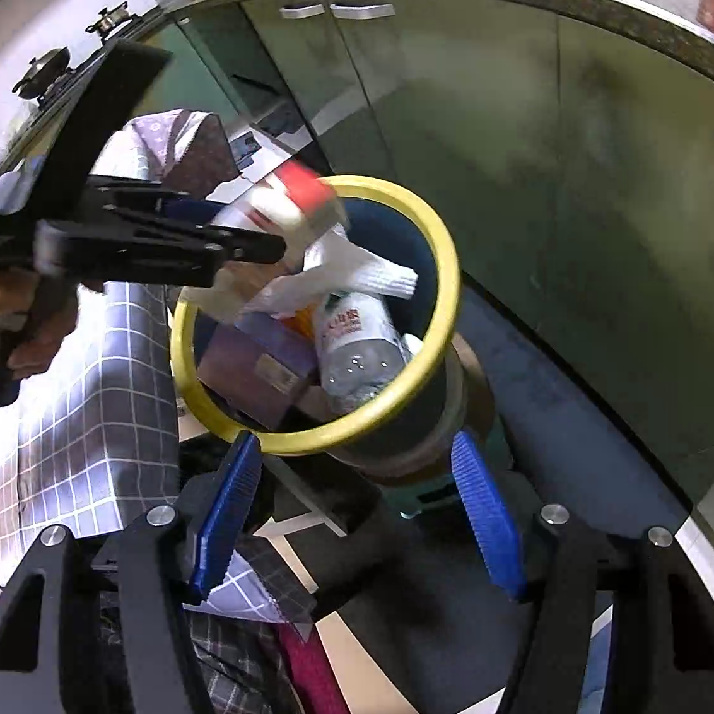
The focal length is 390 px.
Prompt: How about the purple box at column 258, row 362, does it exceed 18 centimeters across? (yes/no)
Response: No.

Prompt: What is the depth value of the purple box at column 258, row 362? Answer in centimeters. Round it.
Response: 27 centimeters.

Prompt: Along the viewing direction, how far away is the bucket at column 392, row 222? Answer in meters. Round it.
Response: 0.30 meters.

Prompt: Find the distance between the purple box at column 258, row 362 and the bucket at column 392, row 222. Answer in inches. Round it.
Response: 6 inches.

